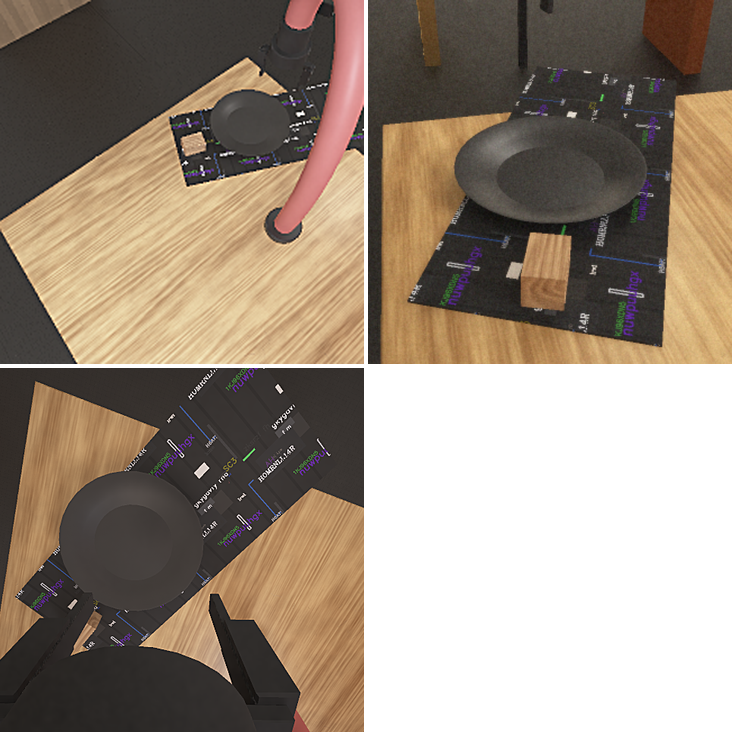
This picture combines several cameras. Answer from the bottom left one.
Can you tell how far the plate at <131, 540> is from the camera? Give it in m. It's about 0.339 m away.
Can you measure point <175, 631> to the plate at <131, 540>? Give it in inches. Looks like 7.8 in.
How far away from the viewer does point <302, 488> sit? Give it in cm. That's 34.8 cm.
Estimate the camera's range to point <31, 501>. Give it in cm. That's 31.4 cm.
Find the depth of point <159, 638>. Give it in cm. Somewhere near 40.1 cm.
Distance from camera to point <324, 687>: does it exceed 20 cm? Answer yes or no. Yes
